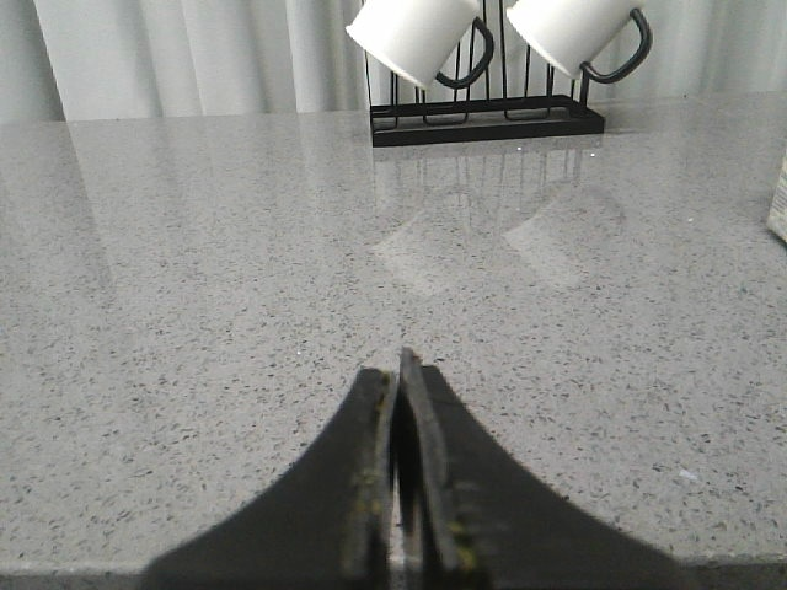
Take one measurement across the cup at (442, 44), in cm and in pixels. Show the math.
Physical size ≈ 12.5 cm
Edge pixels: (359, 44), (493, 44)
Size in the image = 493 − 359 = 134 px
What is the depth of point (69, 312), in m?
0.312
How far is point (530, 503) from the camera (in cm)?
7.1
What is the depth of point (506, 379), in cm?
24.6
